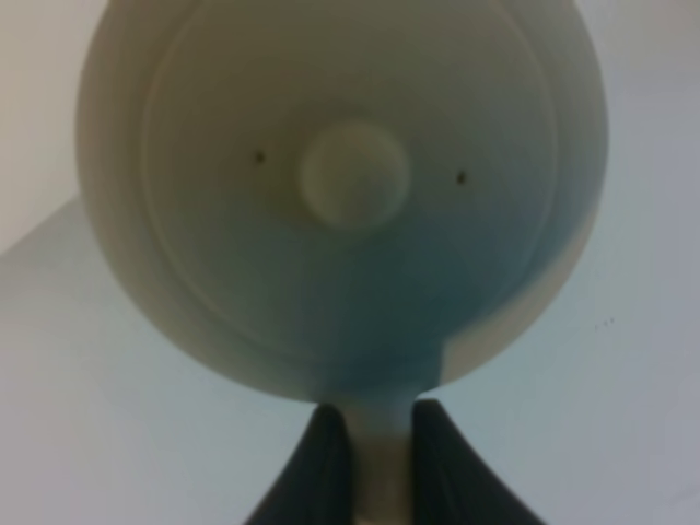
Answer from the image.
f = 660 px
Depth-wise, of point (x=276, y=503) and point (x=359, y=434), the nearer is point (x=276, y=503).
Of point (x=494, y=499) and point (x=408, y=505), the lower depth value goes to point (x=494, y=499).
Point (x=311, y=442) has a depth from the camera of 3.9 in.
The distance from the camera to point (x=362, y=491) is 4.3 in.
